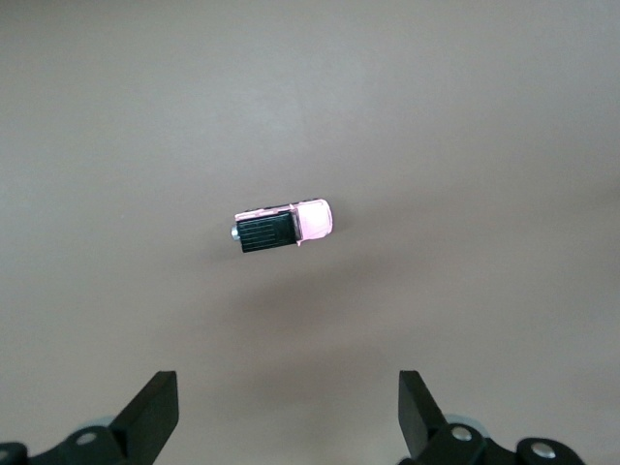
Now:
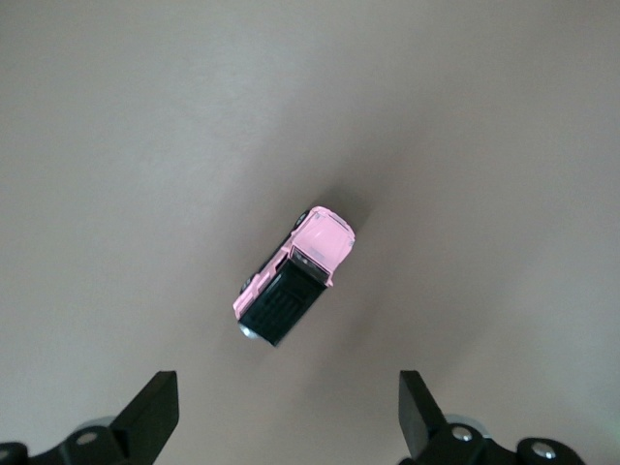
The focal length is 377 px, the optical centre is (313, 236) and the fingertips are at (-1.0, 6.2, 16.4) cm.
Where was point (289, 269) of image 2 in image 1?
[286, 217]
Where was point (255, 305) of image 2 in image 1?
[252, 221]
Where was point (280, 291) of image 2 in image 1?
[272, 224]
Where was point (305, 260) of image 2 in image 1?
[297, 220]
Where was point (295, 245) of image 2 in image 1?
[298, 209]
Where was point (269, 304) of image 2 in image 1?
[260, 227]
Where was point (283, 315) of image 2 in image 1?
[263, 238]
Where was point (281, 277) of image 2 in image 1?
[278, 218]
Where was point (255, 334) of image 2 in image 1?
[238, 237]
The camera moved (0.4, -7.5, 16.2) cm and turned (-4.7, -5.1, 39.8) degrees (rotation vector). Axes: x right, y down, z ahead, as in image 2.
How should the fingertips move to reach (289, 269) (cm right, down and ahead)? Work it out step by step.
Match in image 1: (286, 217)
Lens distortion: small
With the camera's turn undone = (286, 217) rotated by (4.7, 5.1, -39.8) degrees = (301, 199)
Disparity in y = 199 − 269 = -70 px
Pixels from centre = 199 − 236 = -37 px
Depth = (focal length × move down − pixels from centre × move ahead) / disparity = (377 × (-7.5) − (-37) × 16.2) / (-70) = (-2827.5 − (-599.4)) / (-70) = -2228.1 / (-70) = 31.8 cm
Right of the camera = (x − centre x) × depth / focal length = (289 − 313) × 31.8 / 377 = -2.0 cm
Down from the camera = (y − centre y) × depth / focal length = (269 − 236) × 31.8 / 377 = 2.8 cm
From the fingertips = (right, down, depth) − fingertips = (-2.0, 2.8, 31.8) − (-1.0, 6.2, 16.4) = (-1.0, -3.4, 15.4) cm
Between the fingers? no
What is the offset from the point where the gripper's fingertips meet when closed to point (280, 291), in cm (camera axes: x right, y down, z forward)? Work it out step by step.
Match in image 1: (272, 224)
Lens distortion: small
With the camera's turn undone = (272, 224) rotated by (4.7, 5.1, -39.8) degrees = (295, 213)
Disparity in y = 213 − 291 = -78 px
Pixels from centre = 213 − 236 = -23 px
Depth = (focal length × move down − pixels from centre × move ahead) / disparity = (377 × (-7.5) − (-23) × 16.2) / (-78) = (-2827.5 − (-372.6)) / (-78) = -2454.9 / (-78) = 31.5 cm
Right of the camera = (x − centre x) × depth / focal length = (280 − 313) × 31.5 / 377 = -2.8 cm
Down from the camera = (y − centre y) × depth / focal length = (291 − 236) × 31.5 / 377 = 4.6 cm
From the fingertips = (right, down, depth) − fingertips = (-2.8, 4.6, 31.5) − (-1.0, 6.2, 16.4) = (-1.8, -1.6, 15.1) cm
Between the fingers? no
